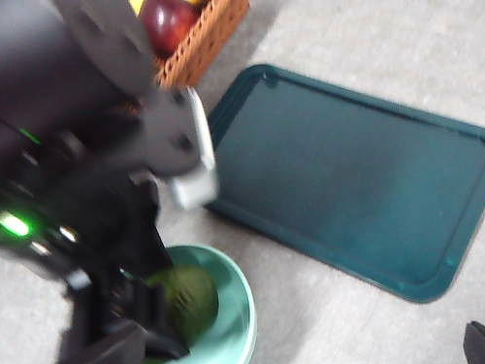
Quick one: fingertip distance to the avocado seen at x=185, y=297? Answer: 18.0 centimeters
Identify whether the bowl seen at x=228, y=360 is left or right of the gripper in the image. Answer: Left
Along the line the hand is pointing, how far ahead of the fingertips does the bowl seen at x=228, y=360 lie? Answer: 17.0 centimeters
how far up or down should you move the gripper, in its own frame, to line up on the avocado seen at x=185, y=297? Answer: Down by 7.1 centimeters
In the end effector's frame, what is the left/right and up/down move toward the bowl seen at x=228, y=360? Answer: Left by 5.7 centimeters, down by 13.9 centimeters
